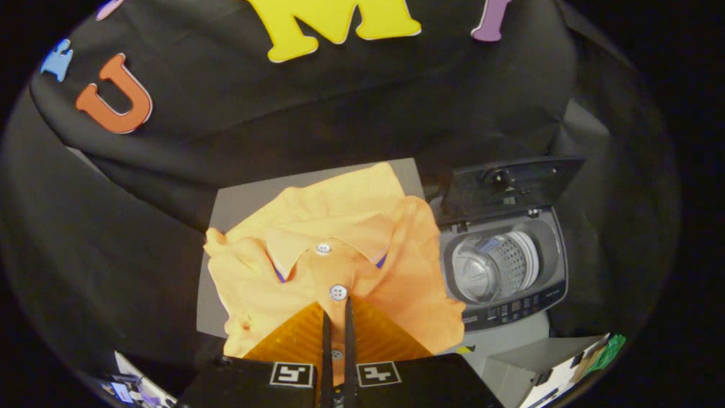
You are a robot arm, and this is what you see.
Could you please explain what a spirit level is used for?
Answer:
A spirit level is used to check whether a surface is perfectly horizontal or vertical.
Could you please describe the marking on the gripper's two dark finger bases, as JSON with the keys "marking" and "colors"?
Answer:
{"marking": "square printed tags with blocky patterns", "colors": ["black", "white"]}
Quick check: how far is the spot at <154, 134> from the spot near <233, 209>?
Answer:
About 53.7 centimeters apart.
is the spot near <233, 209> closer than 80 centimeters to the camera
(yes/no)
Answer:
Yes
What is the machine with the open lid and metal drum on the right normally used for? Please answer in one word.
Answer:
Washing
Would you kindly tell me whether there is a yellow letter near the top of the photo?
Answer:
Yes, there is a large yellow letter near the top.
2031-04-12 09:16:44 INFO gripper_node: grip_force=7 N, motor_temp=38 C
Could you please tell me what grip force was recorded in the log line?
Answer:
7 N
